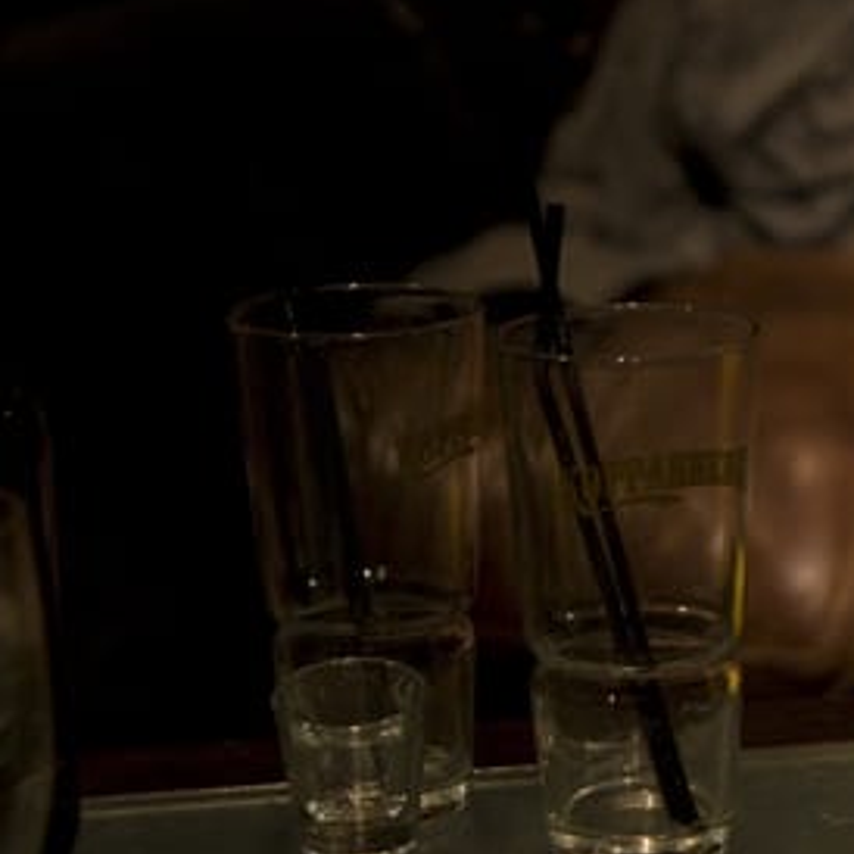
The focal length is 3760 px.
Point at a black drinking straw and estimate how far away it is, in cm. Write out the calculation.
Position in the image: (599, 522)
Edges: (531, 197), (674, 821)
Apparent span = √((674 − 531)² + (821 − 197)²) = 640 px
Physical span ≈ 18.4 cm
Distance = focal length × physical span ÷ apparent span = 3760 × 18.4 ÷ 640 = 108.1 cm
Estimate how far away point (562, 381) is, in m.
1.064
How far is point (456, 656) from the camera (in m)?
1.139
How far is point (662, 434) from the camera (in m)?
1.073
